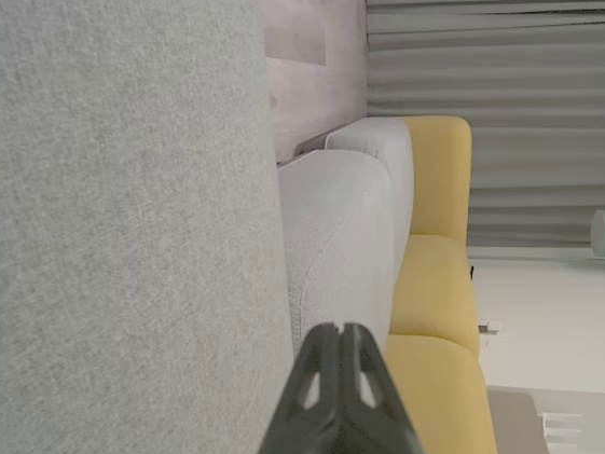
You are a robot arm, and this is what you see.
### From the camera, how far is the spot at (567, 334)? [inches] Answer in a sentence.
Looking through the camera, the spot at (567, 334) is about 89.5in away.

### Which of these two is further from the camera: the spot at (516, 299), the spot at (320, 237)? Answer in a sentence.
Ranking the spot at (516, 299) and the spot at (320, 237) by depth, the farther comes out as the spot at (516, 299).

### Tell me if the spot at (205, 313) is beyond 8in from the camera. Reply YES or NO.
YES

